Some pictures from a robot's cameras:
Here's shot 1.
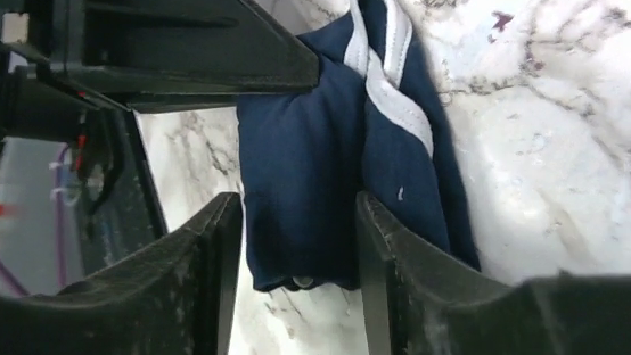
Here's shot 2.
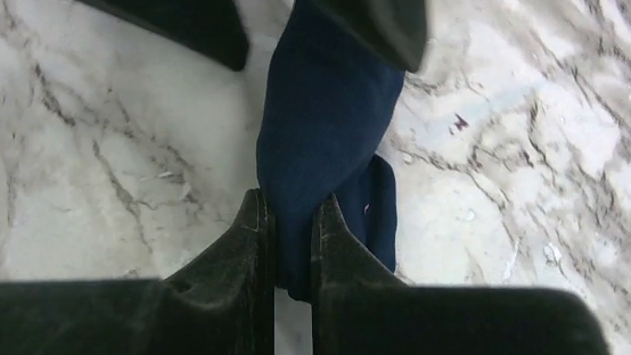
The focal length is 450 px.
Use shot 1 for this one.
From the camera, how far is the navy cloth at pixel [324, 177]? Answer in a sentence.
The distance between the lens and the navy cloth at pixel [324, 177] is 146 mm.
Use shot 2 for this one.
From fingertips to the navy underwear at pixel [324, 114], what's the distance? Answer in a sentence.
The straight-line distance between the gripper tips and the navy underwear at pixel [324, 114] is 33 mm.
